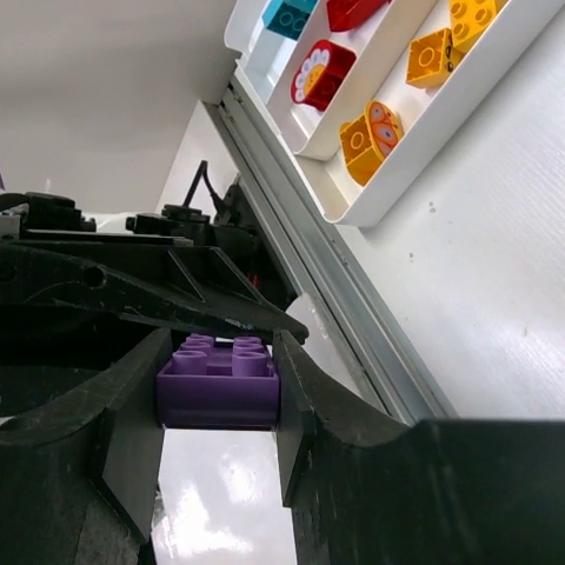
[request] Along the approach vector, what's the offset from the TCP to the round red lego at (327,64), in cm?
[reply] About 33.0 centimeters.
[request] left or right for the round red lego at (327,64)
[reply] Right for the round red lego at (327,64).
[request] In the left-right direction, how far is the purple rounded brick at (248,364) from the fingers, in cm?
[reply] 0.8 centimeters to the right, approximately.
